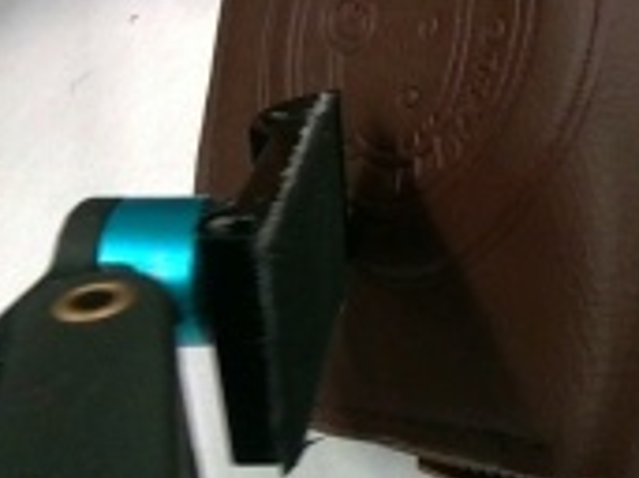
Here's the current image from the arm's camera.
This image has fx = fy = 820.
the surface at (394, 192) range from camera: 9 cm
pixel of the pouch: (517, 102)
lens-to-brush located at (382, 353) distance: not in the image
